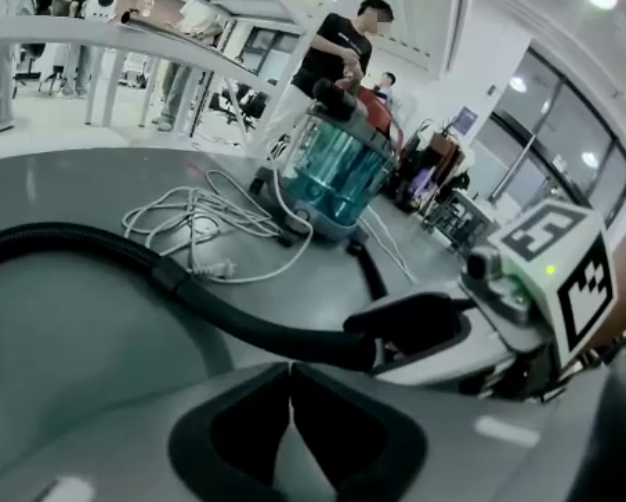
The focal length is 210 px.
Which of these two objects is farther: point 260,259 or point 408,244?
point 408,244

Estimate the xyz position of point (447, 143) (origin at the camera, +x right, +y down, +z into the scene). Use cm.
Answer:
(213.0, -167.4, 282.0)

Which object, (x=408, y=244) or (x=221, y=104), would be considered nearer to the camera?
(x=408, y=244)

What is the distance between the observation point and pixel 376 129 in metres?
0.475

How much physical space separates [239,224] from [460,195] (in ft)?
10.866

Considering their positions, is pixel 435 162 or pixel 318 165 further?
pixel 435 162

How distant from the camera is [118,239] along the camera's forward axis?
0.710ft

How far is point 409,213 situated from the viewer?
140.54 inches

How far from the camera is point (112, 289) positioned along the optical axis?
205 millimetres

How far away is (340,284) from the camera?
1.783ft

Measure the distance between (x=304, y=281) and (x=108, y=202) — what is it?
1.487 feet

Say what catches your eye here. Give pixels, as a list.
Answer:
- white cord (201, 228)
- grey floor (20, 322)
- white railing (47, 38)

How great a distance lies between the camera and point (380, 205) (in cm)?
218.3

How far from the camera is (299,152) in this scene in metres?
0.549

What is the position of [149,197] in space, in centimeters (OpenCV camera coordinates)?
(-36.2, -12.5, 37.7)

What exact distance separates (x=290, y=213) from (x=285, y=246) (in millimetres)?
130

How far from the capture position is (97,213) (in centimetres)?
26.1

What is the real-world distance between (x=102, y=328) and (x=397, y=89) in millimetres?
4717
